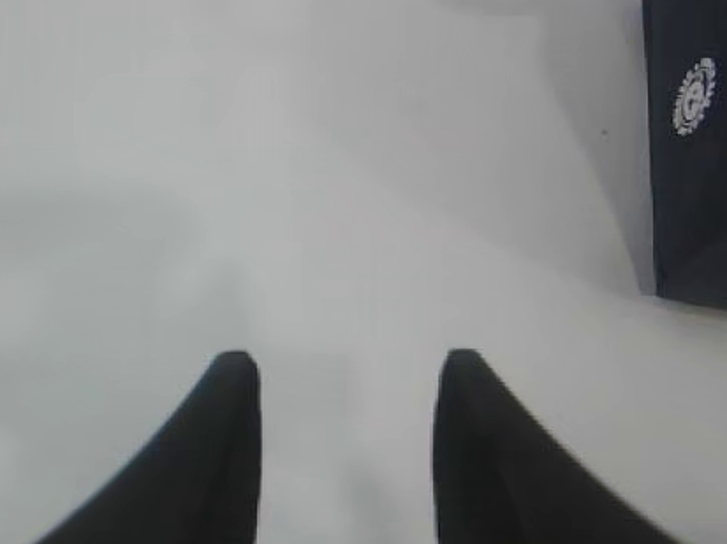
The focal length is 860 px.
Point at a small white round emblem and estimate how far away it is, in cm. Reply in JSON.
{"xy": [694, 94], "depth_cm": 37.0}
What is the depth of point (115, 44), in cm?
51.7
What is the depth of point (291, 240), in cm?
42.6
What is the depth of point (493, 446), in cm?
9.0
